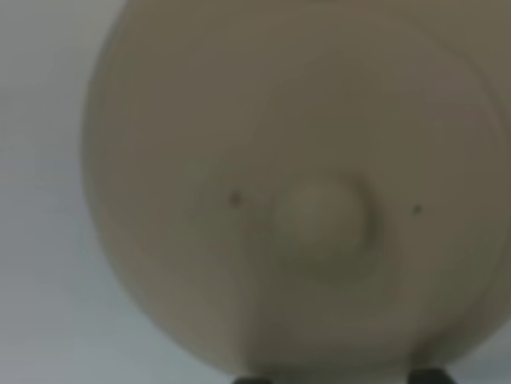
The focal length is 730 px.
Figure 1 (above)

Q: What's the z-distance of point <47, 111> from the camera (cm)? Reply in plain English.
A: Maybe 18.4 centimetres.
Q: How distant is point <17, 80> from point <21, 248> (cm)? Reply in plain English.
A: My estimate is 4.3 centimetres.
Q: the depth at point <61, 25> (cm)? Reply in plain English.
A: It's roughly 17.7 centimetres from the lens.
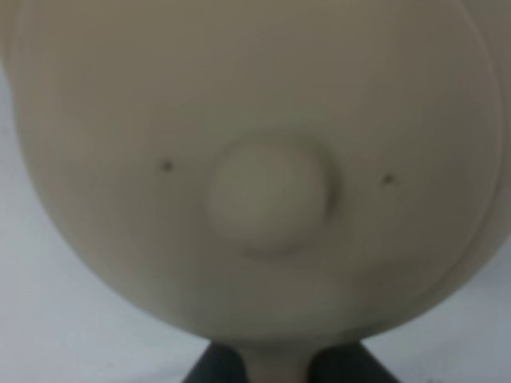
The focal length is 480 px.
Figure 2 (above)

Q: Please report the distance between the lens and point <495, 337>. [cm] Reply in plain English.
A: The camera is 16.1 centimetres from point <495, 337>.
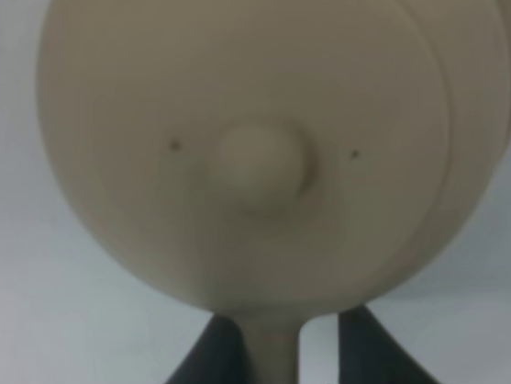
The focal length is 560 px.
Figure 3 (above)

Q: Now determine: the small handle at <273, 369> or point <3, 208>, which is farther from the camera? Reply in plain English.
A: The more distant is point <3, 208>.
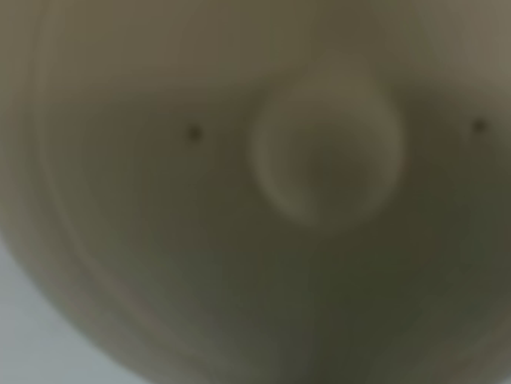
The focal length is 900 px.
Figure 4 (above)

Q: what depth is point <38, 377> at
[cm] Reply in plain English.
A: Estimated at 33.3 centimetres.
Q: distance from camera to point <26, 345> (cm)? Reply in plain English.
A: The depth is 31.1 centimetres.
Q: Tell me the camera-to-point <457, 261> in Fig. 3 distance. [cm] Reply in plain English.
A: I'd estimate 16.1 centimetres.
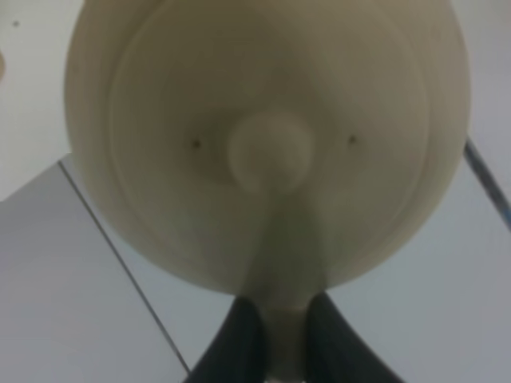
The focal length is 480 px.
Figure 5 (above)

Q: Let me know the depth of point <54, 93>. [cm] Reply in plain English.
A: Somewhere near 32.9 centimetres.
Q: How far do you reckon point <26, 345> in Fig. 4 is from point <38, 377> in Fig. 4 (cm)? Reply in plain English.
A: They're about 2.7 centimetres apart.
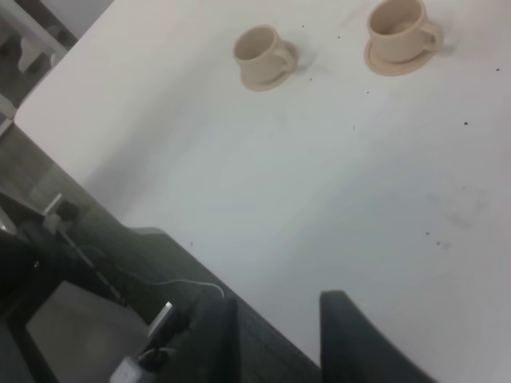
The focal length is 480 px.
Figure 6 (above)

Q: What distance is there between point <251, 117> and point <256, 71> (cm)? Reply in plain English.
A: It's about 5.1 centimetres.
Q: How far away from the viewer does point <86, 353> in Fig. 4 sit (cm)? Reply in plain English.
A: It's 33.5 centimetres away.
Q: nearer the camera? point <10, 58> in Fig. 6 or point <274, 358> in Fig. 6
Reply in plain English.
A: Point <274, 358> in Fig. 6 is nearer.
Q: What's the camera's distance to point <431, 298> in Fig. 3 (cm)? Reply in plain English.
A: Close to 16.7 centimetres.
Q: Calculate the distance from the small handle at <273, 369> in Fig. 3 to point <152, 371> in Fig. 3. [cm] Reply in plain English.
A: 9.5 centimetres
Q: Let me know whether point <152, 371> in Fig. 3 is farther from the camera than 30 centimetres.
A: No
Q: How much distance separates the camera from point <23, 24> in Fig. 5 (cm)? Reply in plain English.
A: Approximately 23.6 centimetres.
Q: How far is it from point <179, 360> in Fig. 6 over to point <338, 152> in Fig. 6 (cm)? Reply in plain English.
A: Estimated: 40.3 centimetres.
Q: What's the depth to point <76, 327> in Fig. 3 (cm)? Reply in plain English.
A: Estimated at 18.8 centimetres.
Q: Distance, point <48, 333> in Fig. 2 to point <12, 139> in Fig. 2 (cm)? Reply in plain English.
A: Straight line: 7.6 centimetres.
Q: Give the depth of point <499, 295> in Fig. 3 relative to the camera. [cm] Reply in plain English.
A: 16.4 centimetres or so.
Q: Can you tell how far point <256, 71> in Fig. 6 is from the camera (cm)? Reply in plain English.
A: It's roughly 54.4 centimetres from the lens.
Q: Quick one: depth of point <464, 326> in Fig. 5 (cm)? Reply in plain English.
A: 46.2 centimetres.
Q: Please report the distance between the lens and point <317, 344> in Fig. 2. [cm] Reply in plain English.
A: Approximately 9.4 centimetres.
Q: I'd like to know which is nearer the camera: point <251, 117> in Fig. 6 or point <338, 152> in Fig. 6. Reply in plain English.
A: Point <338, 152> in Fig. 6 sits closer.
